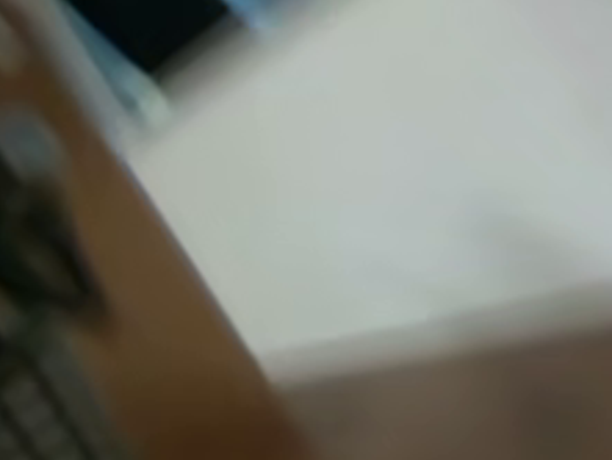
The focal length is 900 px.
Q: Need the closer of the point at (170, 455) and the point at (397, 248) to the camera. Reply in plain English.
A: Between the point at (170, 455) and the point at (397, 248), the one more in the foreground is the point at (397, 248).
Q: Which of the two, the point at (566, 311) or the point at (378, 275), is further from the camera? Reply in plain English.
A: Depth comparison of the point at (566, 311) and the point at (378, 275): the farther is the point at (378, 275).
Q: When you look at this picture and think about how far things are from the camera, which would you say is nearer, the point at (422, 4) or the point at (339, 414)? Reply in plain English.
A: The nearer to the camera, of the point at (422, 4) and the point at (339, 414), is the point at (422, 4).
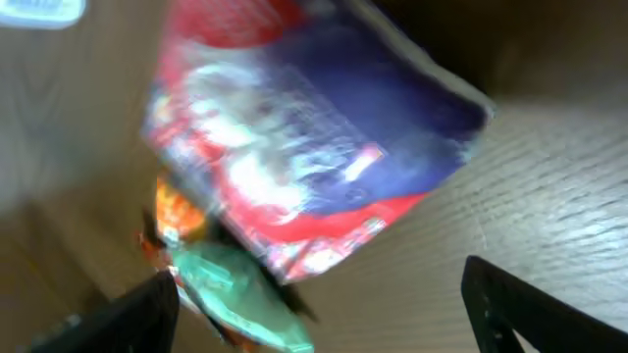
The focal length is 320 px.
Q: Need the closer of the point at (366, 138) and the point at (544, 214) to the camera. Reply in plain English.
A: Between the point at (366, 138) and the point at (544, 214), the one more in the foreground is the point at (366, 138).
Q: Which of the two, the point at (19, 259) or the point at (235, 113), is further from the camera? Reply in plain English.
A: Depth comparison of the point at (19, 259) and the point at (235, 113): the farther is the point at (19, 259).
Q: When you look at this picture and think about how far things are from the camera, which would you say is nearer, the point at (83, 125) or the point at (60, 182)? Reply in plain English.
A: The nearer to the camera, of the point at (83, 125) and the point at (60, 182), is the point at (83, 125).
